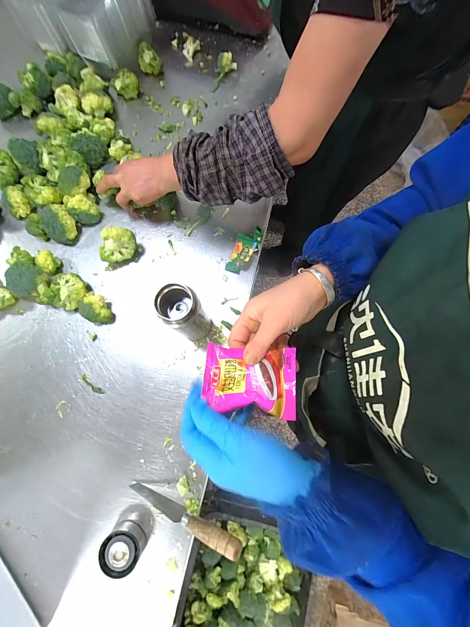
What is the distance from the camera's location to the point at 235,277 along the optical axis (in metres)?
0.551

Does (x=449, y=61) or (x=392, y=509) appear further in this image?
(x=449, y=61)

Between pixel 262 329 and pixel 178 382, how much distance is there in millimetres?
279

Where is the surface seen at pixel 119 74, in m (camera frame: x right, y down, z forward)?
(-0.264, -0.549, 0.613)

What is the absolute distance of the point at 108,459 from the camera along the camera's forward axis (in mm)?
475

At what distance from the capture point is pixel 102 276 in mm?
552

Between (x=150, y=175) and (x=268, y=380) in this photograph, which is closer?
(x=268, y=380)

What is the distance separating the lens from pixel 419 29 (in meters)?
0.365

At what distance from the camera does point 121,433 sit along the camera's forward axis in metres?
0.487

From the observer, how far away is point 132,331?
52.9 centimetres

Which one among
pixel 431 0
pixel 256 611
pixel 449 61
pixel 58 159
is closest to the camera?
pixel 431 0

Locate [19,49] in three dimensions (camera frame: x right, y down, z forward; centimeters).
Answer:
(-56.3, -68.9, 69.6)

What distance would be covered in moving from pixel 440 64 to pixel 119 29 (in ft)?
2.100

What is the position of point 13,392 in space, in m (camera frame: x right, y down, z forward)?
(-0.412, 0.148, 0.497)

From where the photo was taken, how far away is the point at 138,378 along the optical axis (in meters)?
0.505

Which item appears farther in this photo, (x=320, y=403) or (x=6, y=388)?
(x=6, y=388)

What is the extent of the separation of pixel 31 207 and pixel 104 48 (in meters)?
0.379

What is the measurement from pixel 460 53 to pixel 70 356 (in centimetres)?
85.4

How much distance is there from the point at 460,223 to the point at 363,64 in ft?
0.846

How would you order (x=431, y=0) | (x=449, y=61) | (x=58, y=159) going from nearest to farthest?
(x=431, y=0) < (x=449, y=61) < (x=58, y=159)

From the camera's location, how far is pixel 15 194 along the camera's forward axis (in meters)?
0.541

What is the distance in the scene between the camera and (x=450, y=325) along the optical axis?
0.617 ft

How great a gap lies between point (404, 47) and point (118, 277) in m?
0.604
